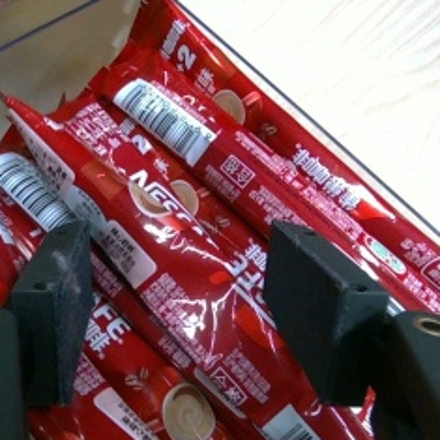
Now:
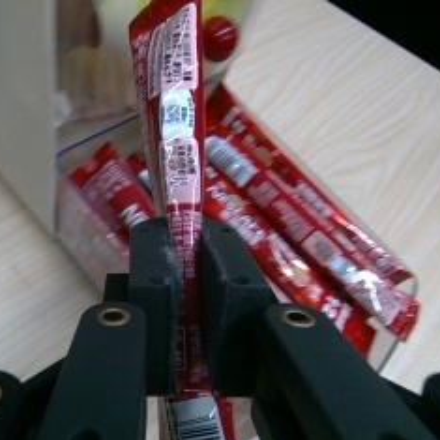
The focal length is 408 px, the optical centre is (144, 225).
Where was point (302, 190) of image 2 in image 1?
[302, 162]
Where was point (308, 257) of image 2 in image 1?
hidden
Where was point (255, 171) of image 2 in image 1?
[214, 136]
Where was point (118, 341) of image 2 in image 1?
on the gripper
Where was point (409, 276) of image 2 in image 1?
out of view
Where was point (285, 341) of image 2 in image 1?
on the gripper
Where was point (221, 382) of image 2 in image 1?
on the gripper
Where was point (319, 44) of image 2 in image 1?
out of view
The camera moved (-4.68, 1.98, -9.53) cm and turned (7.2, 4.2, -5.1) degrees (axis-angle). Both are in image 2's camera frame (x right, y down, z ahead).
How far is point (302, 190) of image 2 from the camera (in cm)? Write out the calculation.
In image 1: (302, 162)
Lens distortion: small
With the camera's turn undone = (302, 162) rotated by (-7.2, -4.2, 5.1) degrees = (270, 227)
Disparity in y = 227 - 190 = 37 px
Pixels from centre = 227 - 225 = 2 px
Depth = (focal length * move down - pixels from centre * move ahead) / disparity = (408 * 1.98 - 2 * (-9.53)) / 37 = (807.84 - (-19.06)) / 37 = 826.9 / 37 = 22.3 cm
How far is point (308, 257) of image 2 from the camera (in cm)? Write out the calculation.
In image 1: hidden, so can't triangulate
Estimated depth ≈ 21.0 cm
